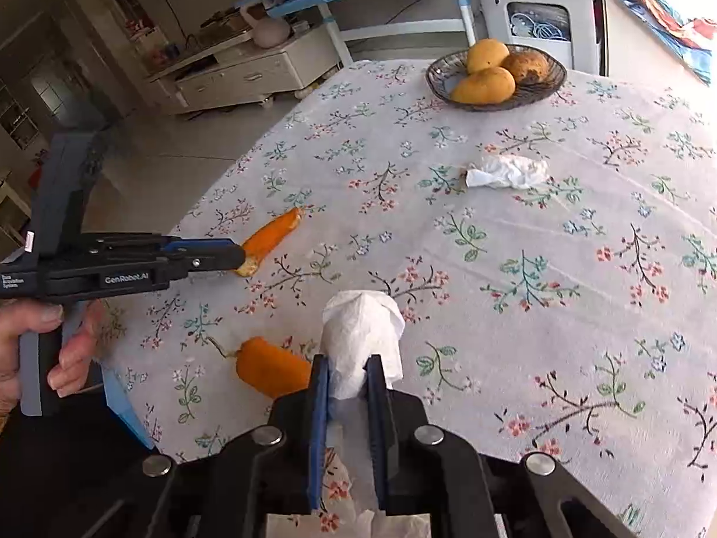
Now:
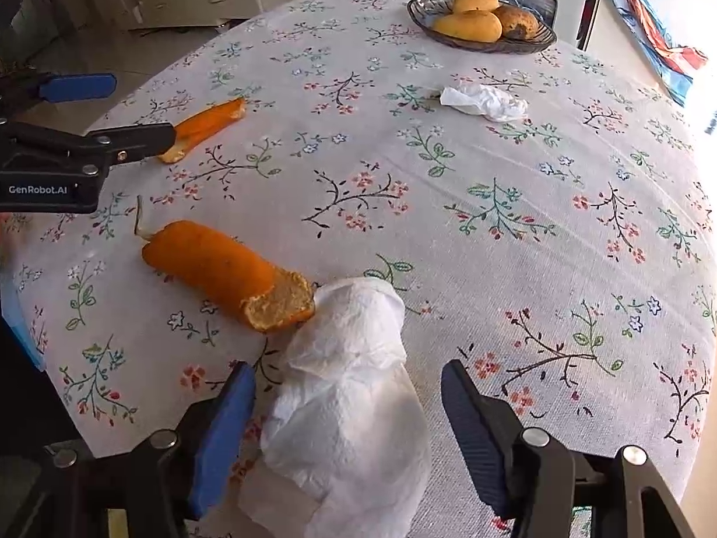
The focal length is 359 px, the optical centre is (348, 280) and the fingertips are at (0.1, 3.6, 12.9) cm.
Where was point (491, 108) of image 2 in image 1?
[513, 180]
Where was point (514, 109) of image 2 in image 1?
[533, 175]
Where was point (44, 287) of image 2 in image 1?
[152, 387]
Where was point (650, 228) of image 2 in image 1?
[674, 261]
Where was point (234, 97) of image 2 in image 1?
[289, 205]
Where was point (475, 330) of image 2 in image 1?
[508, 397]
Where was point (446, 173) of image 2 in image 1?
[480, 255]
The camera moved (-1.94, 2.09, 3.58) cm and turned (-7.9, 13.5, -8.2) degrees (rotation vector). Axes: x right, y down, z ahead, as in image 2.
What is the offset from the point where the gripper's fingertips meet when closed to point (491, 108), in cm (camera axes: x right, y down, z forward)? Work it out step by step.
In image 1: (513, 180)
Lens distortion: large, but it mostly cancels out here
Without the rotation = (513, 180) rotated by (7.9, -13.5, 8.2) degrees = (439, 153)
Parallax in x = 439 - 491 = -52 px
Pixels from centre = 439 - 348 = 91 px
Depth = (focal length × move right - pixels from centre × move ahead) / parallax = (359 × (-1.94) - 91 × 3.58) / (-52) = (-696.46 - 325.78) / (-52) = -1022.24 / (-52) = 19.7 cm
Right of the camera ≈ 9.1 cm
Down from the camera ≈ -11.0 cm
From the fingertips = (right, down, depth) - fingertips = (9.1, -11.0, 19.7) - (0.1, 3.6, 12.9) = (9.0, -14.6, 6.8) cm
Between the fingers? no
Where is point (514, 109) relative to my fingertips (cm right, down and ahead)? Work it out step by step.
In image 1: (533, 175)
Lens distortion: large, but it mostly cancels out here
Without the rotation = (533, 175) rotated by (7.9, -13.5, 8.2) degrees = (457, 152)
Parallax in x = 457 - 514 = -57 px
Pixels from centre = 457 - 348 = 109 px
Depth = (focal length × move right - pixels from centre × move ahead) / parallax = (359 × (-1.94) - 109 × 3.58) / (-57) = (-696.46 - 390.22) / (-57) = -1086.68 / (-57) = 19.1 cm
Right of the camera ≈ 10.5 cm
Down from the camera ≈ -10.8 cm
From the fingertips = (right, down, depth) - fingertips = (10.5, -10.8, 19.1) - (0.1, 3.6, 12.9) = (10.4, -14.4, 6.2) cm
Between the fingers? no
